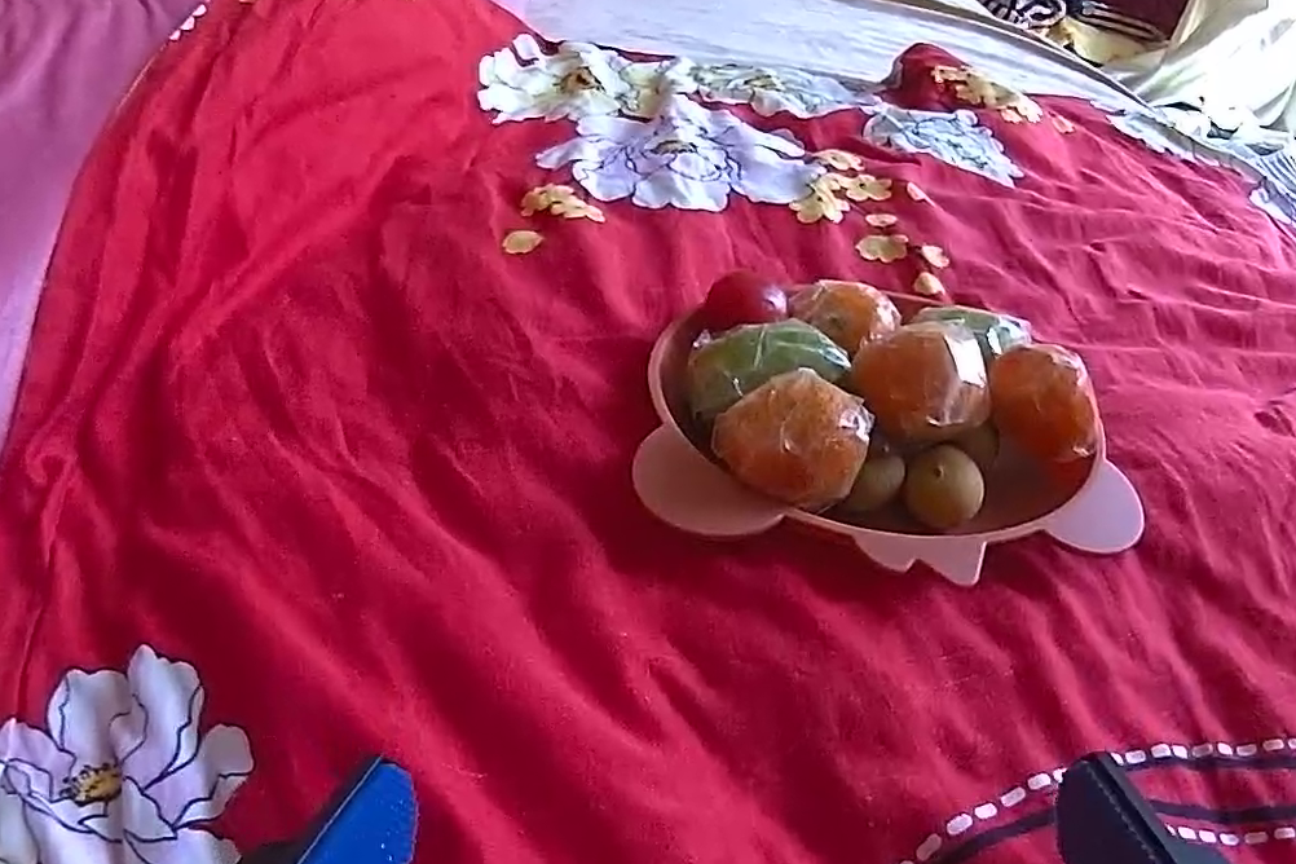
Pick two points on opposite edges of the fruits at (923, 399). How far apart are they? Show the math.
Physical size ≈ 3.6 cm
Edge pixels: (905, 326), (934, 442)
Size in the image = √((934 − 905)² + (442 − 326)²) = 120 px
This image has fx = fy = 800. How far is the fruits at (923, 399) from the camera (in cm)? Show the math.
Depth = focal length × physical size / size in the image = 800 × 3.6 / 120 = 24.0 cm
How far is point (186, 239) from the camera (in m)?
0.253
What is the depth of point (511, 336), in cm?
26.5
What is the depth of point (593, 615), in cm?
20.3
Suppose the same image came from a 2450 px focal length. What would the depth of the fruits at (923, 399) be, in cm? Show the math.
Depth = focal length × physical size / size in the image = 2450 × 3.6 / 120 = 73.5 cm
